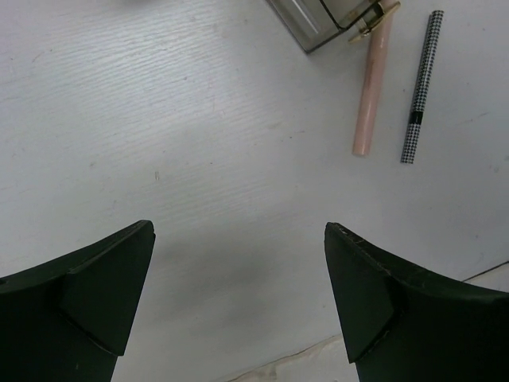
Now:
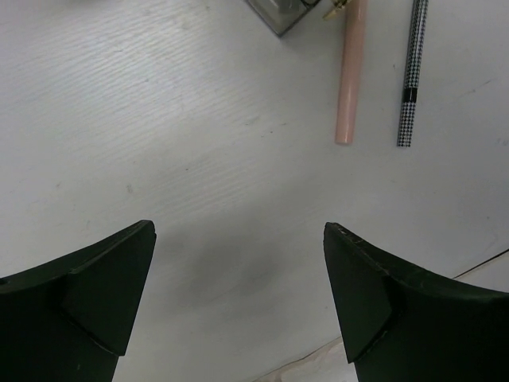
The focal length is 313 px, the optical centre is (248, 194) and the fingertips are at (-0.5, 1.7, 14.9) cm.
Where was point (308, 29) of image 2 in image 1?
[334, 50]
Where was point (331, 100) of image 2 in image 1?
[347, 115]
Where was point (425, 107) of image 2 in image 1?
[428, 130]
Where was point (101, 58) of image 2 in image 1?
[146, 54]
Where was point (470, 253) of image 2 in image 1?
[459, 268]
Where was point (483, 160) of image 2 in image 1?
[477, 183]
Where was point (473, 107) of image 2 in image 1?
[470, 134]
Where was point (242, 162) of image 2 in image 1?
[261, 162]
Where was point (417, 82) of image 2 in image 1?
[424, 107]
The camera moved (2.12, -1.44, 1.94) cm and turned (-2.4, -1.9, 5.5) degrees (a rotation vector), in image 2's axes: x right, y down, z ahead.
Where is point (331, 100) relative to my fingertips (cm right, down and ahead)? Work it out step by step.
Match in image 1: (347, 115)
Lens distortion: small
With the camera's turn undone = (347, 115) rotated by (2.4, 1.9, -5.5) degrees = (351, 90)
Parallax in x = 351 - 331 = 20 px
Pixels from centre = 351 - 248 = 103 px
Depth = (focal length * move right - pixels from centre * move ahead) / parallax = (313 * 2.12 - 103 * 1.94) / 20 = (663.56 - 199.82) / 20 = 463.74 / 20 = 23.2 cm
Right of the camera = (x - centre x) * depth / focal length = (331 - 248) * 23.2 / 313 = 6.2 cm
Down from the camera = (y - centre y) * depth / focal length = (100 - 194) * 23.2 / 313 = -7.0 cm
Offset = (right, down, depth) - fingertips = (6.2, -7.0, 23.2) - (-0.5, 1.7, 14.9) = (6.7, -8.7, 8.3) cm
Between the fingers? no
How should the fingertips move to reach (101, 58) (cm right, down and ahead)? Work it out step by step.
Match in image 1: (146, 54)
Lens distortion: small
With the camera's turn undone = (146, 54) rotated by (2.4, 1.9, -5.5) degrees = (142, 50)
Parallax in x = 142 - 101 = 41 px
Pixels from centre = 142 - 248 = -106 px
Depth = (focal length * move right - pixels from centre * move ahead) / parallax = (313 * 2.12 - (-106) * 1.94) / 41 = (663.56 - (-205.64)) / 41 = 869.2 / 41 = 21.2 cm
Right of the camera ~ -10.1 cm
Down from the camera ~ -9.3 cm
Offset = (right, down, depth) - fingertips = (-10.1, -9.3, 21.2) - (-0.5, 1.7, 14.9) = (-9.6, -11.0, 6.3) cm
Between the fingers? no
